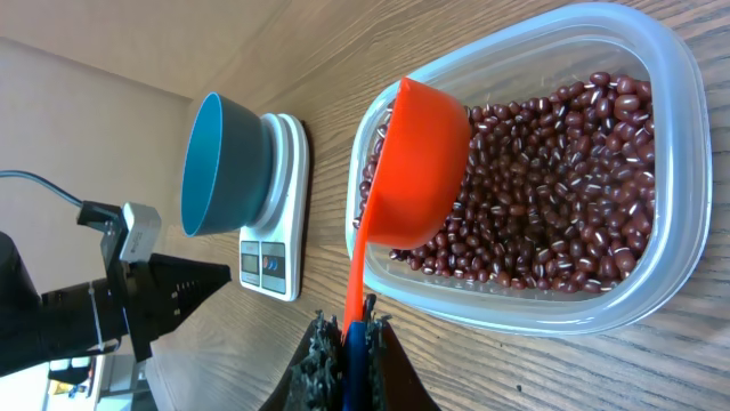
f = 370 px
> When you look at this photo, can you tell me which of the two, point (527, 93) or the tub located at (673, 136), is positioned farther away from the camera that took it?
point (527, 93)
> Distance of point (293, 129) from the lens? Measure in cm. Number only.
42
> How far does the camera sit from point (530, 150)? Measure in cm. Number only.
18
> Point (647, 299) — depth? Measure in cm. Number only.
10
